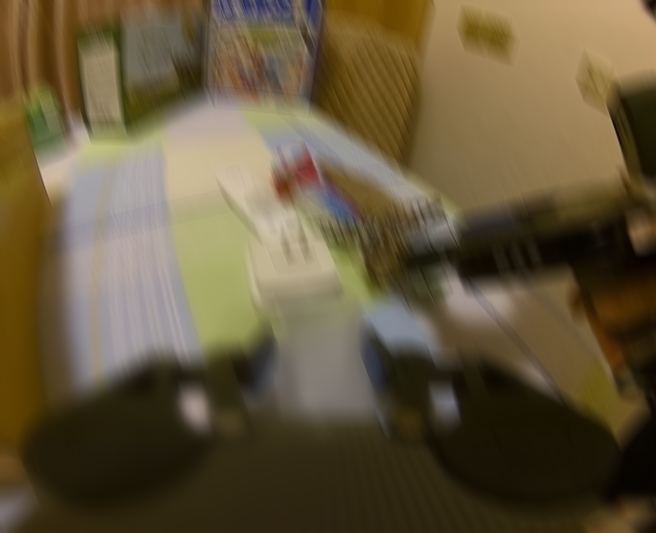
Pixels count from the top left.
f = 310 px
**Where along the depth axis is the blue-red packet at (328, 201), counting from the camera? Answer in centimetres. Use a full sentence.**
The camera sees the blue-red packet at (328, 201) at a depth of 26.9 centimetres.

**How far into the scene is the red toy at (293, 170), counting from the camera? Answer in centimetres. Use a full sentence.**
Relative to the camera, the red toy at (293, 170) sits at a depth of 29.4 centimetres.

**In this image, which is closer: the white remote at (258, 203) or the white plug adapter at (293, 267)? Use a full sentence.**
Of the white plug adapter at (293, 267) and the white remote at (258, 203), the one nearer the lens is the white plug adapter.

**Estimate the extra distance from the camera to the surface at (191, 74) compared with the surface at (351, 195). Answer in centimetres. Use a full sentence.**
The depth of the surface at (191, 74) exceeds that of the surface at (351, 195) by 24.9 centimetres.

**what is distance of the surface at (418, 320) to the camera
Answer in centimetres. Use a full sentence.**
Looking through the camera, the surface at (418, 320) is about 22.0 centimetres away.

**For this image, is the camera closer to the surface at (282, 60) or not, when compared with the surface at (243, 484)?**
no

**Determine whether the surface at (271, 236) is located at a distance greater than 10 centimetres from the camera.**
yes

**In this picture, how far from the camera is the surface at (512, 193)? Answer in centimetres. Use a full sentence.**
Looking through the camera, the surface at (512, 193) is about 68.6 centimetres away.

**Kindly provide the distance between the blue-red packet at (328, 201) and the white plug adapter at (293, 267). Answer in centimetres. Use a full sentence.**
distance from the blue-red packet at (328, 201) to the white plug adapter at (293, 267) is roughly 8.9 centimetres

